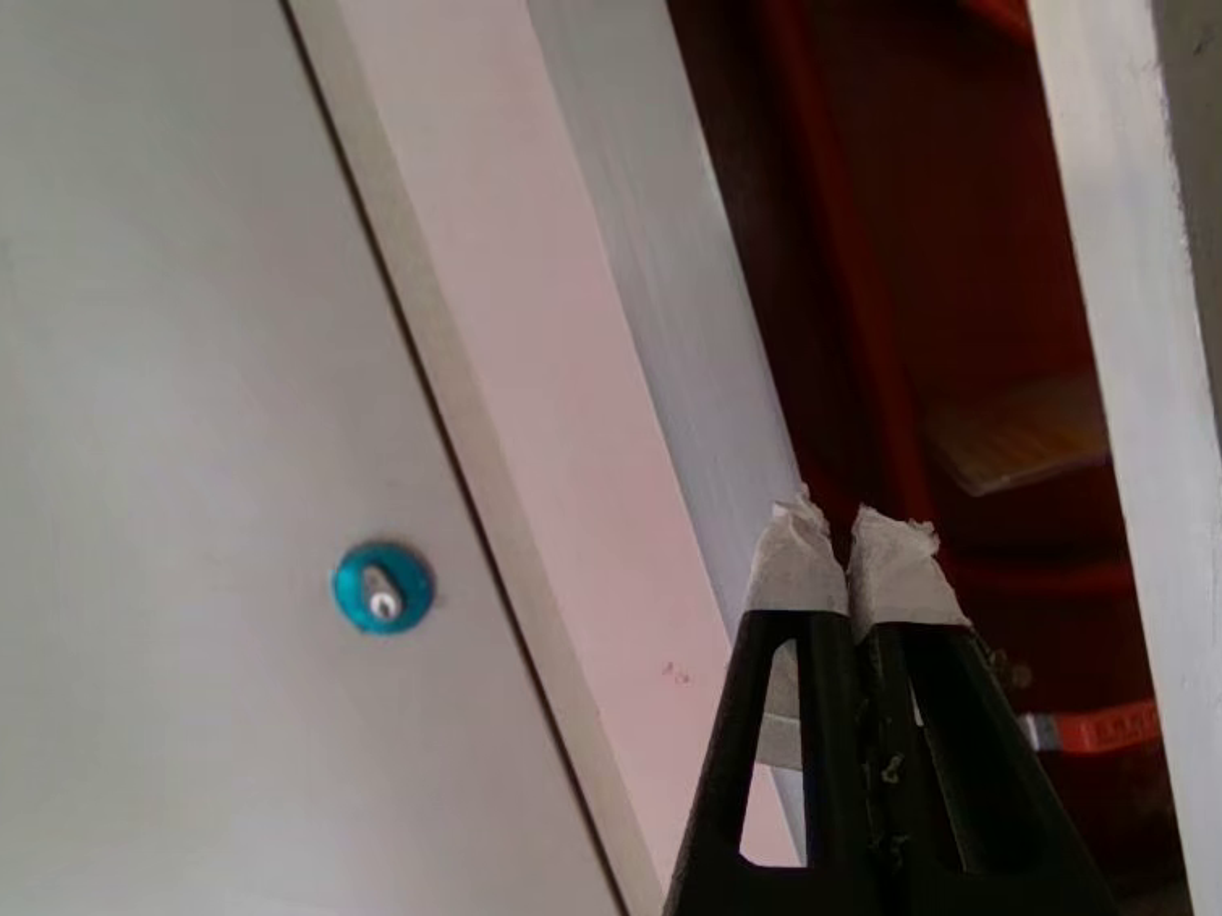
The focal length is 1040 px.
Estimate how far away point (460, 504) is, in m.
0.540
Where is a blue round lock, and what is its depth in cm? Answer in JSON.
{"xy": [379, 576], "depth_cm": 53.9}
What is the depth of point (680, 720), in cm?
53.8
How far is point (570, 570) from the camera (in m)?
0.523
